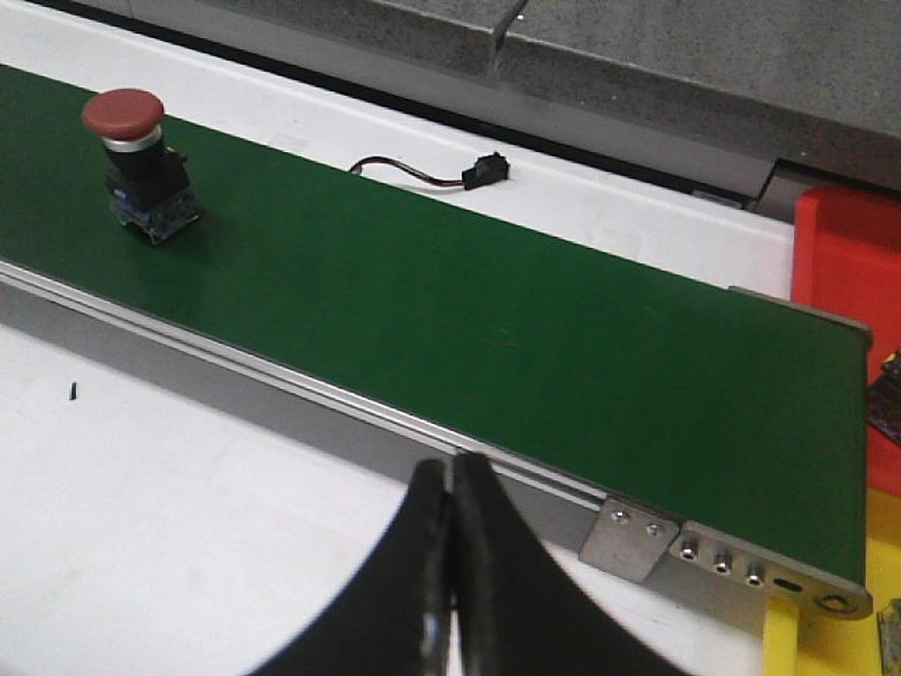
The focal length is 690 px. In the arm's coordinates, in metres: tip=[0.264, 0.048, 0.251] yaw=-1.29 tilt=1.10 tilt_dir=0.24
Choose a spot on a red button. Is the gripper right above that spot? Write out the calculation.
Red button: pixel (120, 113)
Spot straight below the gripper: below the picture
Error right in the picture ≈ -0.154 m
Error up in the picture ≈ 0.243 m
Picture right, in the arm's axes = (cos(yaw), sin(yaw)) = (cos(-1.29), sin(-1.29)) = (0.277, -0.961)
Picture up, in the arm's axes = (-sin(yaw), cos(yaw)) = (0.961, 0.277)
Move = error right × picture right + error up × picture up = -0.154 × (0.277, -0.961) + 0.243 × (0.961, 0.277) = (0.191, 0.215) m
Goal = tip + move = (0.264, 0.048) + (0.191, 0.215) = (0.455, 0.263) m
Distance to move = √(0.191² + 0.215²) = 0.288 m
Lined up (within 0.02 m)? 0.288 ≥ 0.02, so no
